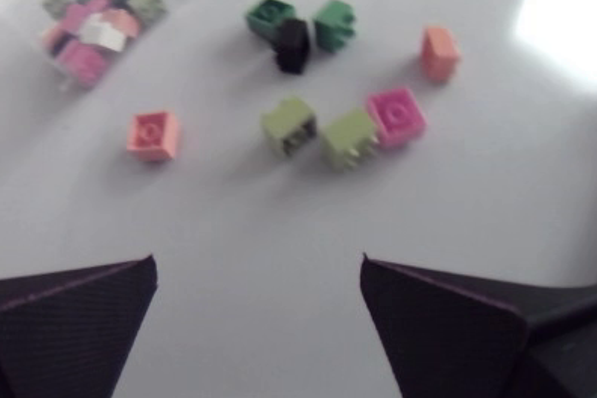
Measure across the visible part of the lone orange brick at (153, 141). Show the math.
Real span: about 3.7 cm
Edges: (153, 113), (153, 162)
Apparent span = 162 - 113 = 49 px
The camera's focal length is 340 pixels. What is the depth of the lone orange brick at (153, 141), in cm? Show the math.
Depth = focal length * real span / apparent span = 340 * 3.7 / 49 = 25.7 cm
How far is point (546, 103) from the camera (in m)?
0.206
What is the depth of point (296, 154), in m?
0.235
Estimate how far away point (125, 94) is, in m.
0.294
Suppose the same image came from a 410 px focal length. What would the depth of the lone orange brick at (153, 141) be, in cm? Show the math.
Depth = focal length * real span / apparent span = 410 * 3.7 / 49 = 31.0 cm
